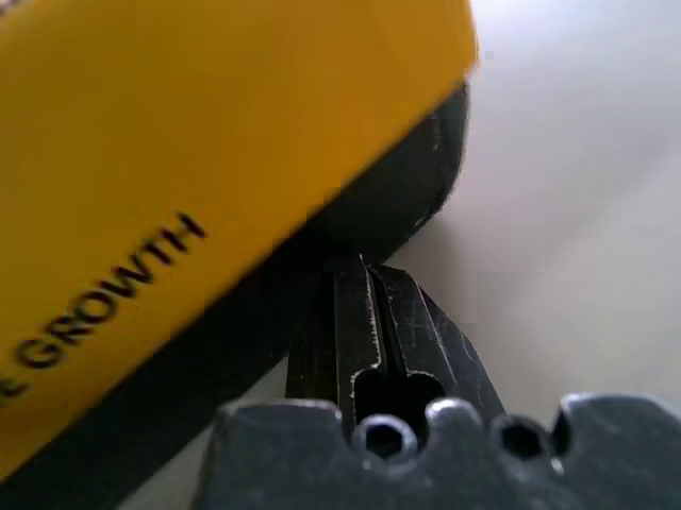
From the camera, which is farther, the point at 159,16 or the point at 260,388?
the point at 260,388

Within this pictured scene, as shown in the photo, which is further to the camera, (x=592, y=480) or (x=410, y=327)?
(x=410, y=327)

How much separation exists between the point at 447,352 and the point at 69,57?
0.231ft

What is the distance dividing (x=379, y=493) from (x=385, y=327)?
0.096 ft

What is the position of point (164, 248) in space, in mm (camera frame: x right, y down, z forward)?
(-25, -1, 62)

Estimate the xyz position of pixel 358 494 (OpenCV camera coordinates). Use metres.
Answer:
(0.002, 0.025, 0.043)

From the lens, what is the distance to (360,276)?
0.074 meters

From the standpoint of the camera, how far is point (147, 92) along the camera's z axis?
0.061m

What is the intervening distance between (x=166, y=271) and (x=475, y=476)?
0.164 ft

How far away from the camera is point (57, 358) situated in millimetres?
63

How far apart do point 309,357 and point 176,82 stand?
0.046m

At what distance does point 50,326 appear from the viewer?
6.0 cm

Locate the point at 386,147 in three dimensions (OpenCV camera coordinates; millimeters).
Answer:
(9, -18, 71)

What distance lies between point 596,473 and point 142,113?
2.89 inches

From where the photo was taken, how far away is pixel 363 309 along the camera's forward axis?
6.8 cm

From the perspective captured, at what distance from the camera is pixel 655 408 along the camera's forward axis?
51 millimetres

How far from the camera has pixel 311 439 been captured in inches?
1.93

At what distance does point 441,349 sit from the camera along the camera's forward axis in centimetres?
6.3

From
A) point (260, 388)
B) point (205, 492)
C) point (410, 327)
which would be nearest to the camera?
point (205, 492)

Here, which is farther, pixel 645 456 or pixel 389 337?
pixel 389 337

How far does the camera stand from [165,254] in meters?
0.062

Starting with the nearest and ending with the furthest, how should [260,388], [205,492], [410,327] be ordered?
[205,492]
[410,327]
[260,388]

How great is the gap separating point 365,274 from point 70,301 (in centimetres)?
4.6
